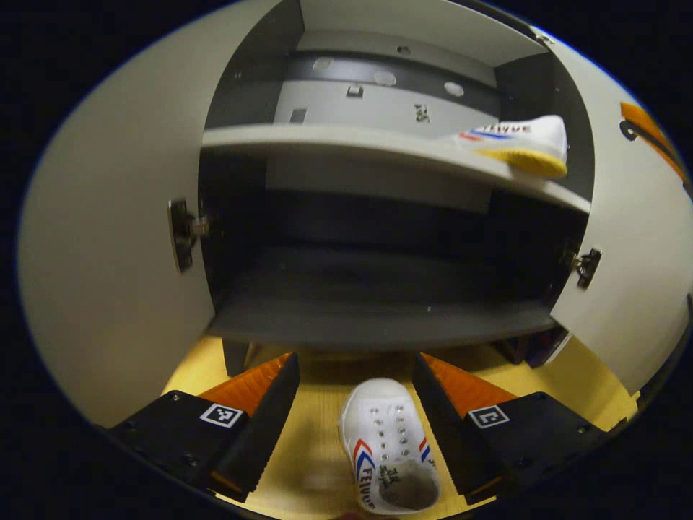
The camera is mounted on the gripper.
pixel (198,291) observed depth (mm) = 178
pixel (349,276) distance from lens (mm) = 336
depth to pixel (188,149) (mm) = 127
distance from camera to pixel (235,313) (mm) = 221
